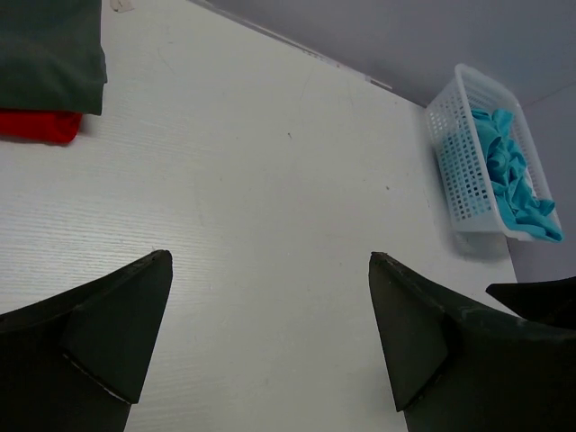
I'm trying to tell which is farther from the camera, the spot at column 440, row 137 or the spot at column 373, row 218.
spot at column 440, row 137

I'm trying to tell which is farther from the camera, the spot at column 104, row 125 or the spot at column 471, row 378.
spot at column 104, row 125

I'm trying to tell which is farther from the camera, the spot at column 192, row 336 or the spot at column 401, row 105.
spot at column 401, row 105

